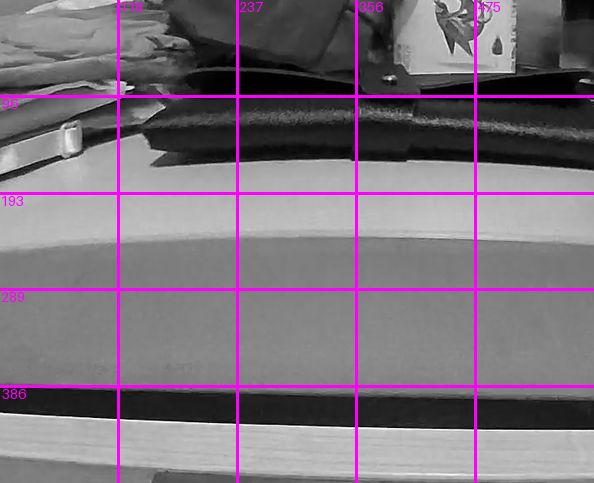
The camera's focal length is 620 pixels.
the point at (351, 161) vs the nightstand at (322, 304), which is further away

the point at (351, 161)

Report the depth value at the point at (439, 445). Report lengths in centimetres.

12.7 centimeters

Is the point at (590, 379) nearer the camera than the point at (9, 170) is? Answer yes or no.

yes

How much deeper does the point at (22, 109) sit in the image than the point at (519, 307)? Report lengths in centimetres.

8.3 centimeters

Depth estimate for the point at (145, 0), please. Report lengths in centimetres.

37.8 centimeters

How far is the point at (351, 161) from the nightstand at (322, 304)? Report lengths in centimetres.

6.4 centimeters

